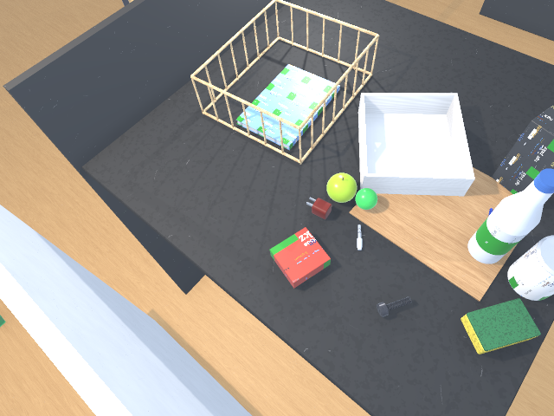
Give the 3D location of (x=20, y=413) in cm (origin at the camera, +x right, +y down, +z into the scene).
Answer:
(-97.3, 77.9, 148.3)

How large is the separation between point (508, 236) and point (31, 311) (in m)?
0.648

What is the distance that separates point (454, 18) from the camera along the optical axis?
245.6 centimetres

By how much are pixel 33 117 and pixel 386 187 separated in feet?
2.276

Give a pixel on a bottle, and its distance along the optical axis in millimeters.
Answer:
(512, 220), 589 millimeters

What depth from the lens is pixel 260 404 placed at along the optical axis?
1.441 metres

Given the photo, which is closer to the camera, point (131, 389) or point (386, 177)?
point (131, 389)

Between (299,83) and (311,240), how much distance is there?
0.430 m

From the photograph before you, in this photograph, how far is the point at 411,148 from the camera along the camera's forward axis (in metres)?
0.845

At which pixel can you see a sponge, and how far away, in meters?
(499, 326), 0.622 meters

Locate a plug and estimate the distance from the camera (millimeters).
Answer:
[320,208], 759 millimeters

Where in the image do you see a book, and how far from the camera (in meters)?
(288, 104), 0.923 meters

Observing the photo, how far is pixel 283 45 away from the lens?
105.4cm

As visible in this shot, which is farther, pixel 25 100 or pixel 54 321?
pixel 25 100

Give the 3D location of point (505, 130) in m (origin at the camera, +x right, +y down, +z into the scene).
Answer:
(0.503, -0.170, 0.859)

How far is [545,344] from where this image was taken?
1.475 meters

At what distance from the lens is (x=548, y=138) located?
0.646 metres

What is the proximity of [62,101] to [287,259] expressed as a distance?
540mm

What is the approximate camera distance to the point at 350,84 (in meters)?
0.963

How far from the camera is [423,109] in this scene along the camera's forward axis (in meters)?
0.879

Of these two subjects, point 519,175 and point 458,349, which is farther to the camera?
point 519,175
